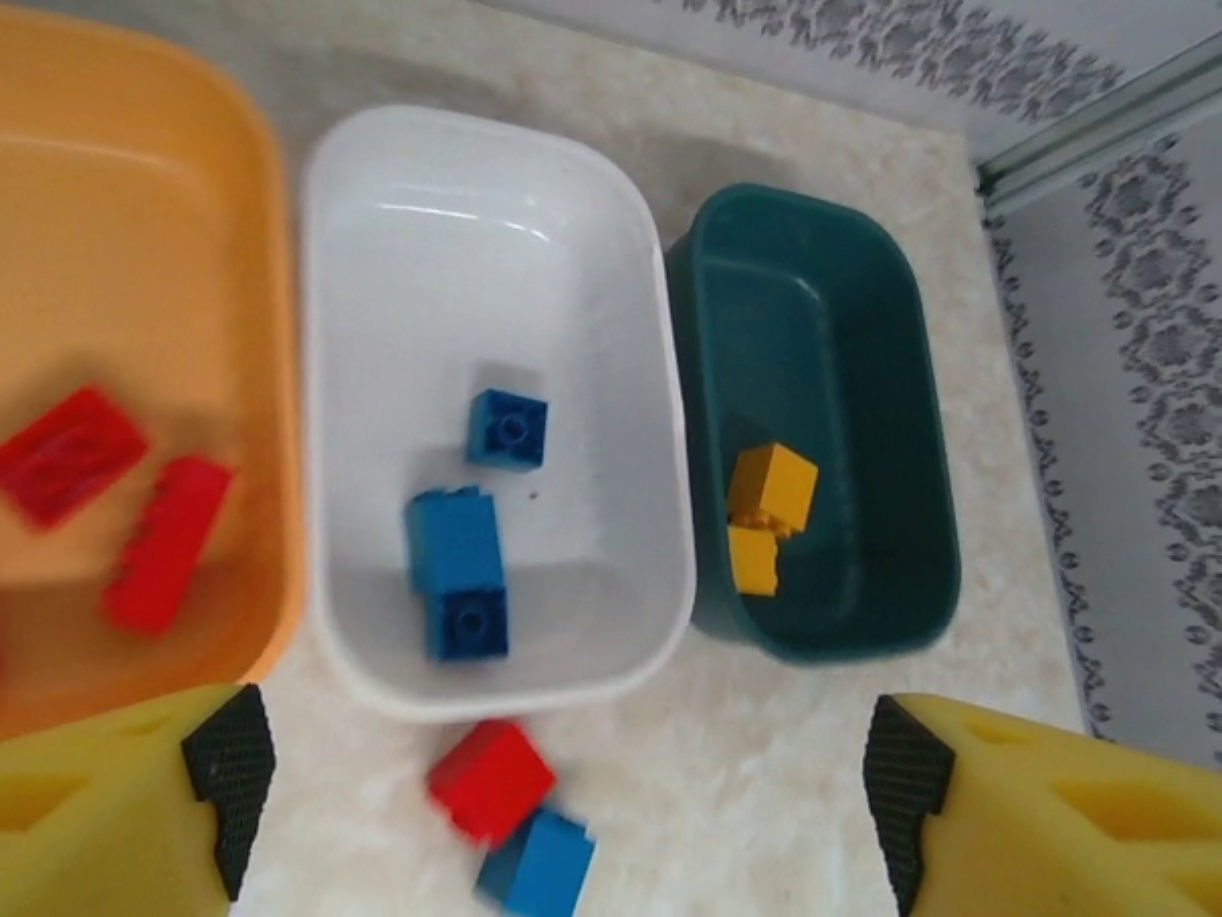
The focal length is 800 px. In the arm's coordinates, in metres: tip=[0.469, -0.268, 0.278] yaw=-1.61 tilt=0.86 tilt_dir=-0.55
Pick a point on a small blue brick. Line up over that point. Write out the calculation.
Small blue brick: pixel (505, 423)
Spot straight below the gripper: (243, 674)
Offset right in the image ~ 0.101 m
Offset up in the image ~ 0.112 m
Image right, in the arm's axes = (cos(yaw), sin(yaw)) = (cos(-1.61), sin(-1.61)) = (-0.039, -0.999)
Image up, in the arm's axes = (-sin(yaw), cos(yaw)) = (0.999, -0.039)
Move = offset right * image right + offset up * image up = 0.101 * (-0.039, -0.999) + 0.112 * (0.999, -0.039) = (0.108, -0.105) m
Target = tip + move = (0.469, -0.268) + (0.108, -0.105) = (0.577, -0.373) m
Distance to move = sqrt(0.108**2 + (-0.105)**2) = 0.151 m
Lined up to begin with (within 0.02 m)? 0.151 >= 0.02, so no
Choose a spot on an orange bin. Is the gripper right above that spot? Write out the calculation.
Orange bin: pixel (112, 211)
Spot straight below the gripper: (243, 674)
Offset right in the image ~ -0.071 m
Offset up in the image ~ 0.183 m
Image right, in the arm's axes = (cos(yaw), sin(yaw)) = (cos(-1.61), sin(-1.61)) = (-0.039, -0.999)
Image up, in the arm's axes = (-sin(yaw), cos(yaw)) = (0.999, -0.039)
Move = offset right * image right + offset up * image up = -0.071 * (-0.039, -0.999) + 0.183 * (0.999, -0.039) = (0.186, 0.064) m
Target = tip + move = (0.469, -0.268) + (0.186, 0.064) = (0.655, -0.204) m
Distance to move = sqrt(0.186**2 + 0.064**2) = 0.197 m
Lined up (within 0.02 m)? 0.197 >= 0.02, so no
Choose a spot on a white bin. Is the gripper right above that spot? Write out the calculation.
White bin: pixel (479, 255)
Spot straight below the gripper: (243, 674)
Offset right in the image ~ 0.090 m
Offset up in the image ~ 0.202 m
Image right, in the arm's axes = (cos(yaw), sin(yaw)) = (cos(-1.61), sin(-1.61)) = (-0.039, -0.999)
Image up, in the arm's axes = (-sin(yaw), cos(yaw)) = (0.999, -0.039)
Move = offset right * image right + offset up * image up = 0.090 * (-0.039, -0.999) + 0.202 * (0.999, -0.039) = (0.198, -0.098) m
Target = tip + move = (0.469, -0.268) + (0.198, -0.098) = (0.667, -0.366) m
Distance to move = sqrt(0.198**2 + (-0.098)**2) = 0.221 m
Lined up (within 0.02 m)? 0.221 >= 0.02, so no
